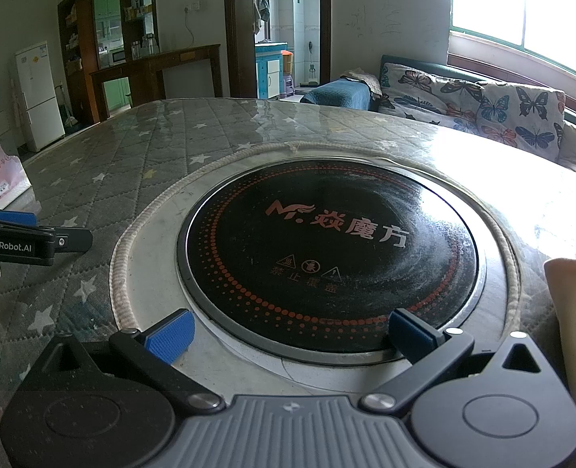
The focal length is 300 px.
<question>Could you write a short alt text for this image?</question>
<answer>A robot gripper reaching toward a round black panel on a table in a home.</answer>
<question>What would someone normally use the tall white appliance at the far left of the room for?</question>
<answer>It looks like a refrigerator, which is used to keep food and drinks cold.</answer>
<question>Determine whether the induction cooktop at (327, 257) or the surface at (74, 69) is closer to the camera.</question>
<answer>The induction cooktop at (327, 257)</answer>
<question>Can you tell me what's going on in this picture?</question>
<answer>A two-fingered gripper with blue pads is held in front of a round black glossy panel set in a table with a star-patterned grey cover, with a sofa with butterfly-print cushions and a doorway in the background.</answer>
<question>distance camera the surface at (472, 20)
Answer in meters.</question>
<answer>1.635 m</answer>
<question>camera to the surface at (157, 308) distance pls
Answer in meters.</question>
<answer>0.164 m</answer>
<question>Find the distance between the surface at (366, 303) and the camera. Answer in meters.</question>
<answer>0.166 m</answer>
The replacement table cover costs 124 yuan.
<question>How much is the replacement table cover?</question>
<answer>124 yuan</answer>
